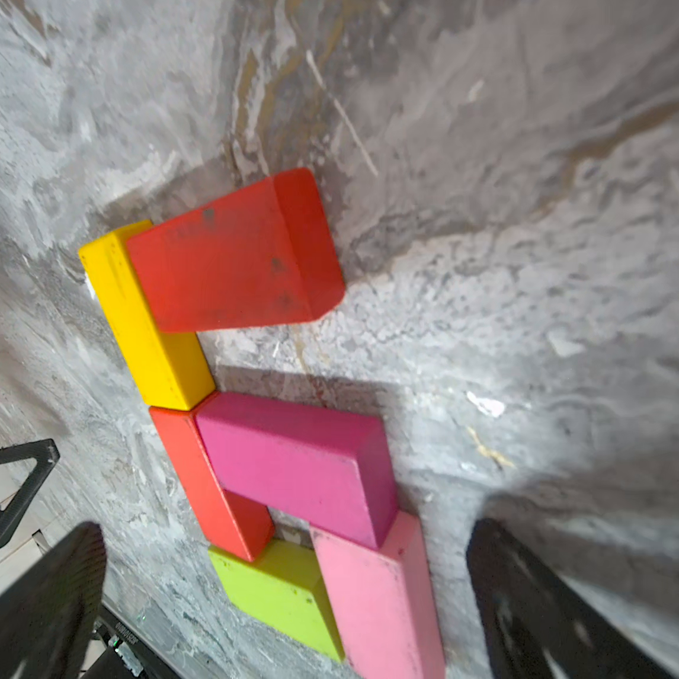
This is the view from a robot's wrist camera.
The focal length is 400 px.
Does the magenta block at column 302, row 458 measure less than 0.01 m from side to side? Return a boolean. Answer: false
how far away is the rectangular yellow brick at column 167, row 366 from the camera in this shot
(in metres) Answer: ~0.133 m
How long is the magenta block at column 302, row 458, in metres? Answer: ~0.065 m
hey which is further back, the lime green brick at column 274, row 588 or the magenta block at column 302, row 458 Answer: the lime green brick
